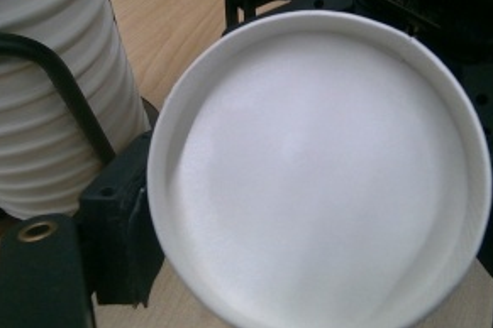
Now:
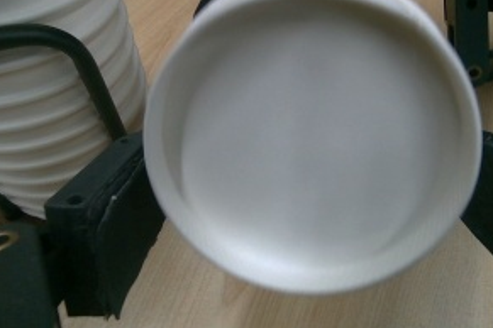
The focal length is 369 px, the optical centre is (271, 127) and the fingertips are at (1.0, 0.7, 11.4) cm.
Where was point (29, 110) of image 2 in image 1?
[4, 118]
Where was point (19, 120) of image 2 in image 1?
out of view
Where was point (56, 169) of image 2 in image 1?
[36, 176]
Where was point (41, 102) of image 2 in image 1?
[15, 110]
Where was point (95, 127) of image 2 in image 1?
[74, 135]
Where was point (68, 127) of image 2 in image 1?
[46, 135]
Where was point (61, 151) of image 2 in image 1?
[40, 158]
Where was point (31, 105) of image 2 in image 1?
[5, 113]
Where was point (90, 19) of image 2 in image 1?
[68, 26]
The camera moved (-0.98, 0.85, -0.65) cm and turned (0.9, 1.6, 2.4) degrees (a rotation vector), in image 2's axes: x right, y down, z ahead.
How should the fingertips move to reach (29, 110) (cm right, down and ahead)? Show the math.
Same point in image 1: (4, 118)
Lens distortion: small
With the camera's turn undone = (4, 118) rotated by (-0.9, -1.6, -2.4) degrees = (-12, 135)
Shift in x = -12 - 29 = -41 px
Pixels from centre = -12 - 271 = -283 px
Depth = (focal length * move right - pixels from centre * move ahead) / shift = (369 * (-0.98) - (-283) * (-0.65)) / (-41) = (-361.62 - 183.95) / (-41) = -545.57 / (-41) = 13.3 cm
Right of the camera = (x - centre x) * depth / focal length = (29 - 271) * 13.3 / 369 = -8.7 cm
Down from the camera = (y - centre y) * depth / focal length = (110 - 127) * 13.3 / 369 = -0.6 cm
From the fingertips = (right, down, depth) - fingertips = (-8.7, -0.6, 13.3) - (1.0, 0.7, 11.4) = (-9.7, -1.3, 1.9) cm
If I closed now, would that point be between the fingertips? no
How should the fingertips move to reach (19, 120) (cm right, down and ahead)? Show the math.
Same point in image 1: out of view, so can't triangulate
Depth: about 12.9 cm
Right of the camera = (x - centre x) * depth / focal length = (19 - 271) * 12.9 / 369 = -8.8 cm
Down from the camera = (y - centre y) * depth / focal length = (120 - 127) * 12.9 / 369 = -0.2 cm
From the fingertips = (right, down, depth) - fingertips = (-8.8, -0.2, 12.9) - (1.0, 0.7, 11.4) = (-9.8, -0.9, 1.5) cm
If I closed now, would that point be between the fingertips? no
